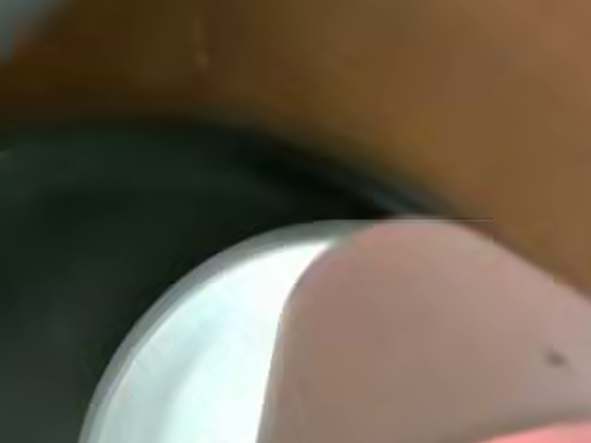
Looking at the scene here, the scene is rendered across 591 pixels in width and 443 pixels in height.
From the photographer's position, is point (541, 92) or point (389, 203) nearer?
point (389, 203)

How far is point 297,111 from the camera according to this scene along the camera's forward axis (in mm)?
250

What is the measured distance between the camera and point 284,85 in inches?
9.90

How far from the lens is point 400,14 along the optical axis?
0.271 m

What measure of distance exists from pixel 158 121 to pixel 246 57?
47mm

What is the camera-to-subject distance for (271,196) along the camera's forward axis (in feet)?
0.774

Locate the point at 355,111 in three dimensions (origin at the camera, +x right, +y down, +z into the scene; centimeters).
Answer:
(2.4, -4.5, 25.6)

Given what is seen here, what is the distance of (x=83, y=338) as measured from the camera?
211mm

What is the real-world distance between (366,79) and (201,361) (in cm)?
13.4

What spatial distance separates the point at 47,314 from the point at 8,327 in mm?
14

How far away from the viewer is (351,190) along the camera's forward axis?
9.48 inches

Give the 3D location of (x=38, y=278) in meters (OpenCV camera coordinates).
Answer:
(-0.093, 0.021, 0.212)

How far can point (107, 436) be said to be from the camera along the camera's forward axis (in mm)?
200

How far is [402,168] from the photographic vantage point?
0.837 feet

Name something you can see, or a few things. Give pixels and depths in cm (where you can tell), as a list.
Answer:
- plate [177,400]: 20.8 cm
- small pink cup [498,430]

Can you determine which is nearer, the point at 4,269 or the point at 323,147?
the point at 4,269

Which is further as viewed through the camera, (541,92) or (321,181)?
(541,92)

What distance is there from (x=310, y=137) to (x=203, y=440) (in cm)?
12.3
